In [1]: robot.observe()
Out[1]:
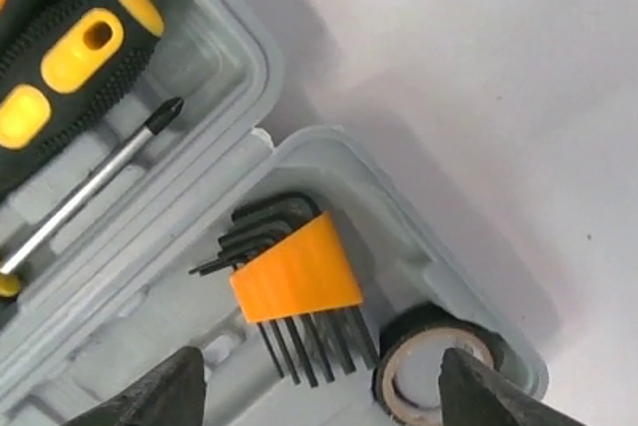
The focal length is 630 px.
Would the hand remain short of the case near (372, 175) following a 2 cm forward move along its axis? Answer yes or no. yes
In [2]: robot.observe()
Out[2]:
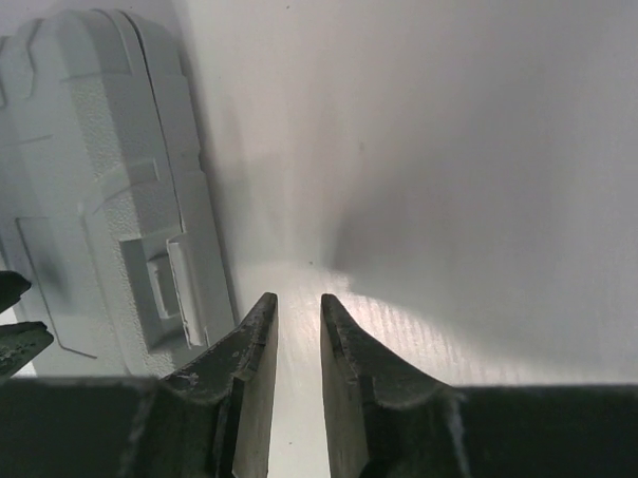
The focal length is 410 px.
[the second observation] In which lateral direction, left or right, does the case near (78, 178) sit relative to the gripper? Left!
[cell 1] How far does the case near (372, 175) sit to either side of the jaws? 1.4 cm right to line up with the case near (372, 175).
